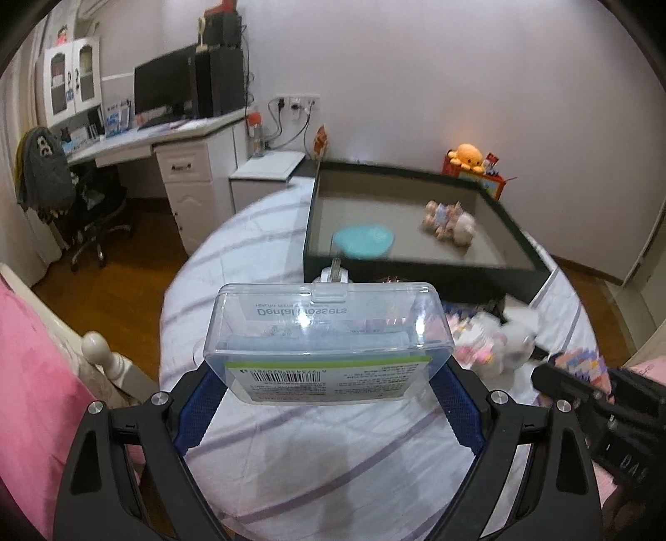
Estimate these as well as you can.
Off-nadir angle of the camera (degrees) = 47
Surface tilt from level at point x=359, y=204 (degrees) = 2
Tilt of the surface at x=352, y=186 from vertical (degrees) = 14
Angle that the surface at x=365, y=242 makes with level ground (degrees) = 1
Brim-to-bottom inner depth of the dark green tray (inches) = 2
